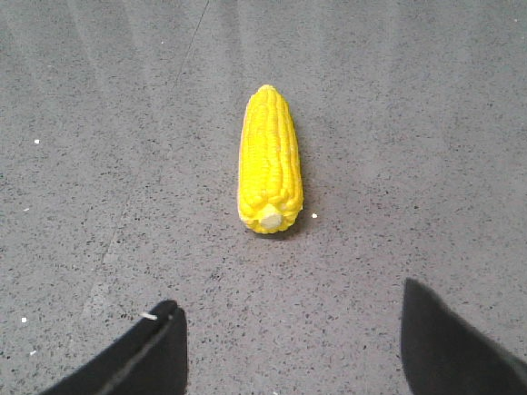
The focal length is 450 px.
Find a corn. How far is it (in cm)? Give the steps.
Pixel: (269, 168)
Edges: (239, 158), (298, 158)
Size in the image = 298 - 239 = 59 px
Actual size ≈ 4.6 cm
Depth = focal length · actual size / size in the image = 450 · 4.6 / 59 = 35.1 cm
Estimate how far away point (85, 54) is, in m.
0.544
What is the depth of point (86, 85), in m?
0.494
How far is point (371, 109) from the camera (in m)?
0.460
